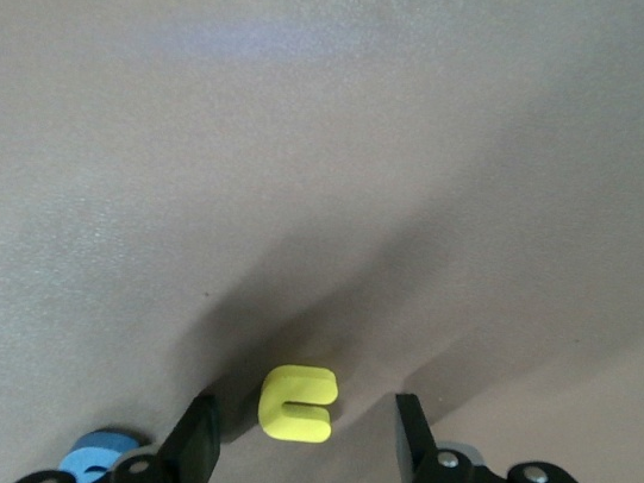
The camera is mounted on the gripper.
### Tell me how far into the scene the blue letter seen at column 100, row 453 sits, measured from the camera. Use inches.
5.8

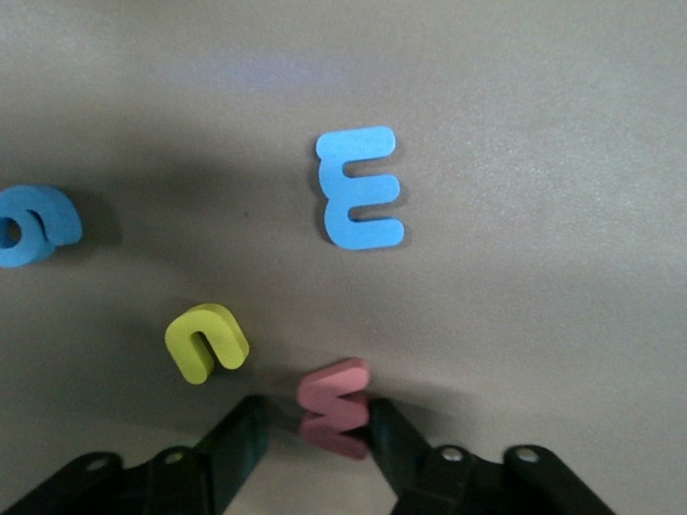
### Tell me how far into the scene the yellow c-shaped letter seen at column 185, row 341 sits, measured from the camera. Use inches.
5.5

